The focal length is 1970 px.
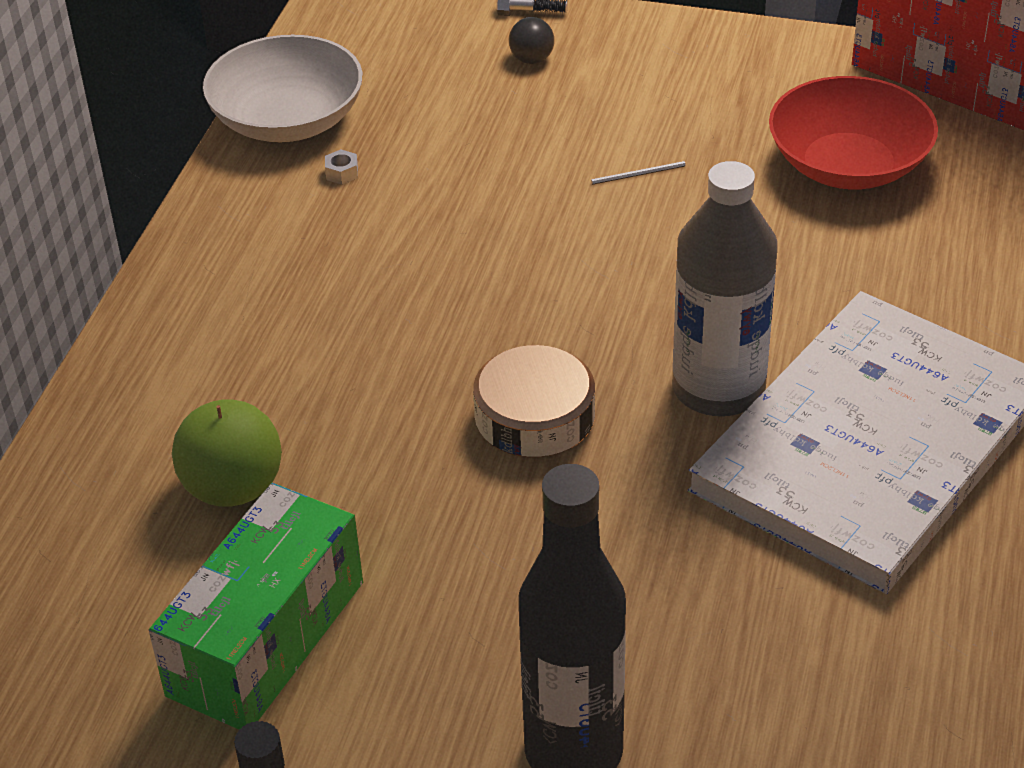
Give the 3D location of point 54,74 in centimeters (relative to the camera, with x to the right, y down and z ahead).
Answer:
(-45.8, -31.0, 197.5)

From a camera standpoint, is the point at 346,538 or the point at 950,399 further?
the point at 950,399

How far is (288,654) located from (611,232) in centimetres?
48.2

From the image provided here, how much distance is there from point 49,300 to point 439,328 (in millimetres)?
720

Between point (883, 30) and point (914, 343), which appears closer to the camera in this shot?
point (914, 343)

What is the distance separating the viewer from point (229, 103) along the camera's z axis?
5.446 ft

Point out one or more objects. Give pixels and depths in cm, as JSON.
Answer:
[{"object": "box", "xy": [257, 606], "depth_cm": 119.2}, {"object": "ball", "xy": [531, 40], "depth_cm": 168.2}]

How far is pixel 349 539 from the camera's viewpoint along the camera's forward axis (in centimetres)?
124.9

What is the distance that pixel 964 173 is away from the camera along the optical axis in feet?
5.195

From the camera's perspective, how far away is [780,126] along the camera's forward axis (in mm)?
1592

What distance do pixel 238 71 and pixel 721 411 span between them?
1.824ft

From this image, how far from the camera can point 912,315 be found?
1.432 meters

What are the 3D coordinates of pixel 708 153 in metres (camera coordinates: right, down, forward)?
(0.161, -0.188, 1.612)

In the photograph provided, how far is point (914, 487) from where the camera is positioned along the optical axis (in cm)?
131.0

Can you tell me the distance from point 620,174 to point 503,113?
0.433ft

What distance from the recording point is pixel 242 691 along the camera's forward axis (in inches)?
46.45

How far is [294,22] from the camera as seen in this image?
5.801 ft
